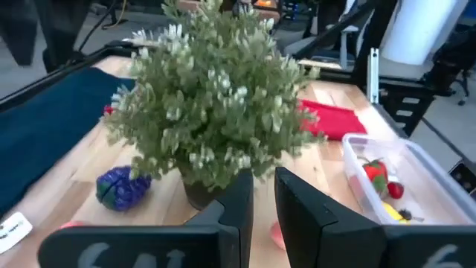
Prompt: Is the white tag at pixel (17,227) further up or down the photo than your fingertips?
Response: In the photo, the white tag at pixel (17,227) appears further down.

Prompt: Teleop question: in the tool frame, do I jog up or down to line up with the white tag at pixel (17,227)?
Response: For pointing at the white tag at pixel (17,227), the required vertical shift in the gripper's frame is down.

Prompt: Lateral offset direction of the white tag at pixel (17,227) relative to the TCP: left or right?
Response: Going by the photo, left.

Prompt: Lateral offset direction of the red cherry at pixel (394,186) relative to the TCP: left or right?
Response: Going by the photo, right.

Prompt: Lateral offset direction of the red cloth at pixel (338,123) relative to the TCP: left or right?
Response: Going by the photo, right.

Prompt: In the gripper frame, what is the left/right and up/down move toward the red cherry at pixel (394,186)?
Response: The gripper should go 8.0 inches to the right and 4.9 inches down.

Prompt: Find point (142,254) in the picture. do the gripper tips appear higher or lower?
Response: In the picture, the gripper tips appear higher than point (142,254).

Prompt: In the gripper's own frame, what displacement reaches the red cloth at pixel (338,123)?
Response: Using the gripper's own axes, the move from the fingertips to the red cloth at pixel (338,123) is 7.2 inches to the right, 3.3 inches down and 14.4 inches forward.

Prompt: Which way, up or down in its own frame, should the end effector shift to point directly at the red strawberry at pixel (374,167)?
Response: It's down.

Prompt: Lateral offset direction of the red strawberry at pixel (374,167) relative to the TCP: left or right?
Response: Going by the photo, right.

